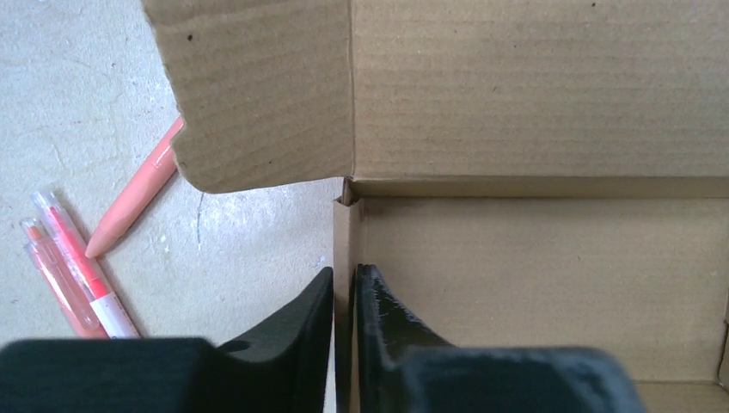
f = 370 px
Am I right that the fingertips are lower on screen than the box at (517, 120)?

Yes.

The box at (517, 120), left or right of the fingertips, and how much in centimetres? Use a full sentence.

The TCP must translate sideways to align with the box at (517, 120), by 4.8 centimetres right.

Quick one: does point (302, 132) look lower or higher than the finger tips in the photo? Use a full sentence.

Point (302, 132) is higher in the photo.

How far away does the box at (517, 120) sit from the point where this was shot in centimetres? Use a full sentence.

The camera sees the box at (517, 120) at a depth of 10.1 centimetres.

